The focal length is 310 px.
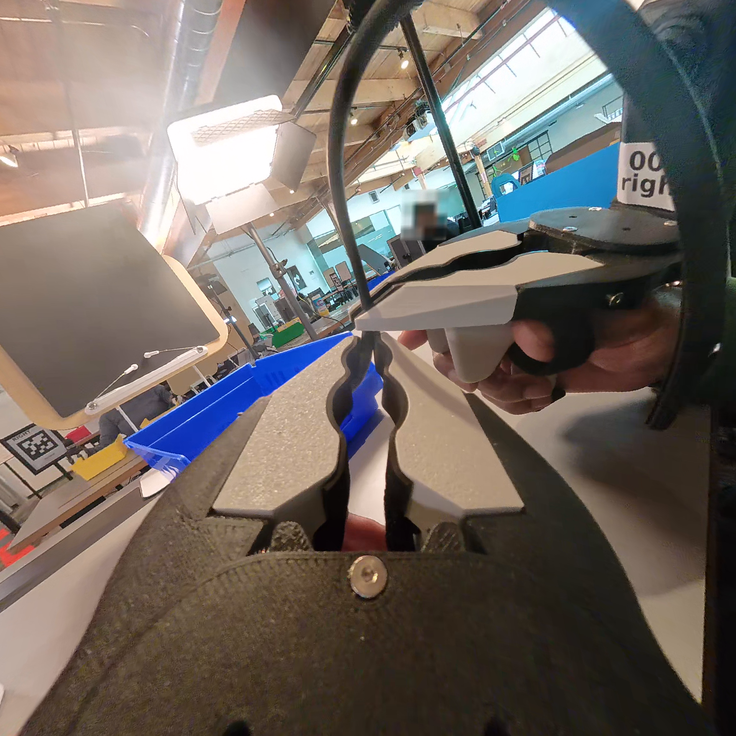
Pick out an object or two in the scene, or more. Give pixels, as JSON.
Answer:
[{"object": "long black plastic zip tie", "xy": [337, 167]}]

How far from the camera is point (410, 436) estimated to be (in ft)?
0.265

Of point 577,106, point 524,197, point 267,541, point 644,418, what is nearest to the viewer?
point 267,541

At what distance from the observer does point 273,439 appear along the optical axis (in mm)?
80

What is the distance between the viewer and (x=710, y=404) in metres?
0.182

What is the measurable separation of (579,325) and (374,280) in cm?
292.3

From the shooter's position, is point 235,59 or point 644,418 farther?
point 235,59

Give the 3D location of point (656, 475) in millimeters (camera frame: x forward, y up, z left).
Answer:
(163, -57, -152)

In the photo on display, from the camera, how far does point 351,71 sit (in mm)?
75

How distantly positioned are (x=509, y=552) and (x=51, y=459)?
10.293ft

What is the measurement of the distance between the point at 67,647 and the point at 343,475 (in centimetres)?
36.9

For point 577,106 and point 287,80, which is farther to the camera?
point 577,106

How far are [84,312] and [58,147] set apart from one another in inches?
170.21

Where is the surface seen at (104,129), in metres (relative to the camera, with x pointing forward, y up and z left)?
(2.753, 2.127, 2.353)

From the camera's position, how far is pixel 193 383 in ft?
6.058

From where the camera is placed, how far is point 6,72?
2.343m

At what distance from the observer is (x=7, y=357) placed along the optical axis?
50.0cm

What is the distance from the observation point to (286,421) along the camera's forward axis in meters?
0.086
